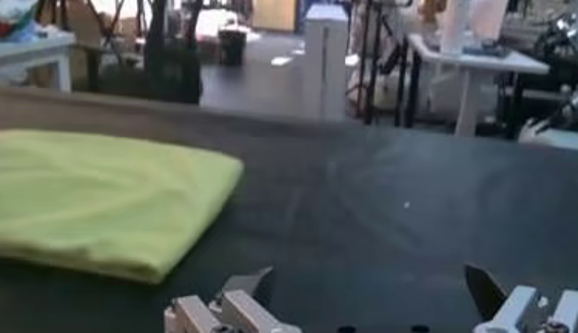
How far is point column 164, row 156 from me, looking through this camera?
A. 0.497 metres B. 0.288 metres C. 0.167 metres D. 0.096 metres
A.
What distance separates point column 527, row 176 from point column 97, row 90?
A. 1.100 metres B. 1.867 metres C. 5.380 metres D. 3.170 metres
B.
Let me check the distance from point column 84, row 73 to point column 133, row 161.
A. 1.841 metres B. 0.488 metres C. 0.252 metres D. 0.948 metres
A.
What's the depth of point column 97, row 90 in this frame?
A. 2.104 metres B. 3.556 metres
A.
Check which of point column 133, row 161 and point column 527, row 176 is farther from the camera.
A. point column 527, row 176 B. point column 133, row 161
A.
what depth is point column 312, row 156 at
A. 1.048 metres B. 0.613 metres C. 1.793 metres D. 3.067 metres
B.
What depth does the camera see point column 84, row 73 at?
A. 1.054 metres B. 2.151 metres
B.
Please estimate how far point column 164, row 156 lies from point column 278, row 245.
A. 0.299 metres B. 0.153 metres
B.
